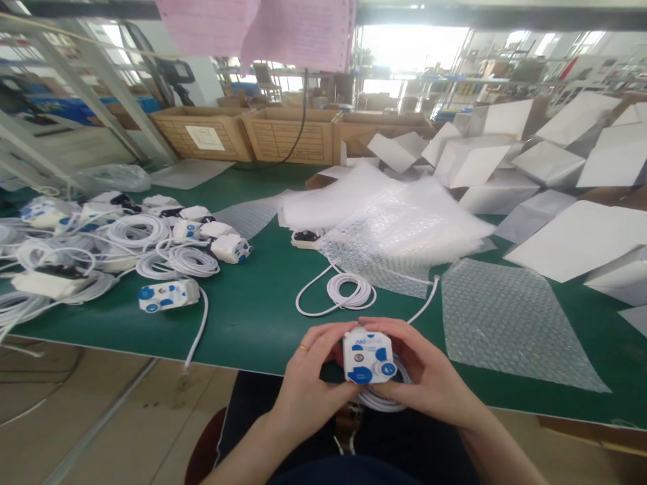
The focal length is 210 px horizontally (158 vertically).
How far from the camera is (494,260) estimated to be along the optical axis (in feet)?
1.369

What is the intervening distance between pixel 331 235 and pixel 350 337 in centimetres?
21.8

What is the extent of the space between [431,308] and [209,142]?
38.39 inches

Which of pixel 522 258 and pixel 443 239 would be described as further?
pixel 522 258

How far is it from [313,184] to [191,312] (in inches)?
19.32

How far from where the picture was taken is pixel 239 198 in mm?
1129

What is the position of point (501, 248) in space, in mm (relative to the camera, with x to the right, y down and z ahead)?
(408, 18, 449)

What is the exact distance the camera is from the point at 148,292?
0.343 meters

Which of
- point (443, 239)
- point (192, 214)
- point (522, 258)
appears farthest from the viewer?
point (192, 214)

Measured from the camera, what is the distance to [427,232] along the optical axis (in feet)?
1.118

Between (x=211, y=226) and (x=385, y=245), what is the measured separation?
0.346m

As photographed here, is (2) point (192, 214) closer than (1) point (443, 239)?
No

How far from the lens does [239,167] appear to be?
0.928m

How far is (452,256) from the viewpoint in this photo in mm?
370

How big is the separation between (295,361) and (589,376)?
0.390m

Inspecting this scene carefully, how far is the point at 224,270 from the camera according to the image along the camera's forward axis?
44.2 centimetres

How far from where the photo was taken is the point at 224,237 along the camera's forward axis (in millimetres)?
426

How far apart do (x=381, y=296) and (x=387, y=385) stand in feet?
0.551

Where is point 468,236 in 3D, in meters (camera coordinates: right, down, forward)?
(0.248, -0.013, 0.342)

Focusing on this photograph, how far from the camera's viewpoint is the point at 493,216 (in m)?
0.569

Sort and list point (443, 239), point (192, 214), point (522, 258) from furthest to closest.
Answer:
point (192, 214) > point (522, 258) > point (443, 239)

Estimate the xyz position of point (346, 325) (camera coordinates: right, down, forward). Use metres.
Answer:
(0.029, 0.130, 0.248)
